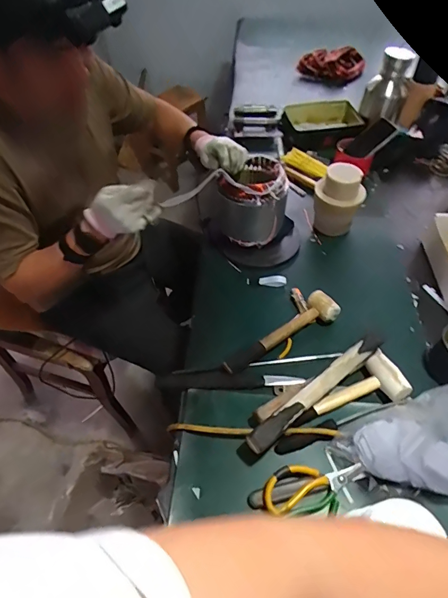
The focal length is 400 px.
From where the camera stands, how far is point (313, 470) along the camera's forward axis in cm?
62.3

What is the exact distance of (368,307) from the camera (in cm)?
87.5

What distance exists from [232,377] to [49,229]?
0.533m

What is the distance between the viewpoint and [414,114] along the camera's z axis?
48.11 inches

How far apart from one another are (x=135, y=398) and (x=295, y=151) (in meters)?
1.070

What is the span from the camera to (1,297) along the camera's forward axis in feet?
3.735

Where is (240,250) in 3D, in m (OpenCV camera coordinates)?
(0.038, -0.112, 0.937)

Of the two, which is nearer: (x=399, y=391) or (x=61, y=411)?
(x=399, y=391)

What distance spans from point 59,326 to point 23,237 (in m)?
0.390

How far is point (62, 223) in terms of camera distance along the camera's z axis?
90.7cm

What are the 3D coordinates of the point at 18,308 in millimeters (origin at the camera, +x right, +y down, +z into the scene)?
(-598, 29, 1171)

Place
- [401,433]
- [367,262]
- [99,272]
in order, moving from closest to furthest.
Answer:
[401,433]
[367,262]
[99,272]

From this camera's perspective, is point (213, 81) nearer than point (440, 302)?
No

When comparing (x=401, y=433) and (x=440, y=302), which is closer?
(x=401, y=433)

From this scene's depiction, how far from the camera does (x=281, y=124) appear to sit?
1264mm

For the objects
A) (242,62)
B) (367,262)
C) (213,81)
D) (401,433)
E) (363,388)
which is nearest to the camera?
(401,433)

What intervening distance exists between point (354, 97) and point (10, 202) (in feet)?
4.238

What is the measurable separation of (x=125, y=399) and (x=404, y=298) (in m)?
1.124

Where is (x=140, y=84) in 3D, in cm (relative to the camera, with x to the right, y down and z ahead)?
(-47.3, -121.9, 229.1)

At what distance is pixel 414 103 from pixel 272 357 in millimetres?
938

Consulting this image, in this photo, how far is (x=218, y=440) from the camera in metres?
0.699

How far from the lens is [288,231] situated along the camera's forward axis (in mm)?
985

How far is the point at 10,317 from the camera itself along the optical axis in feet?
3.806
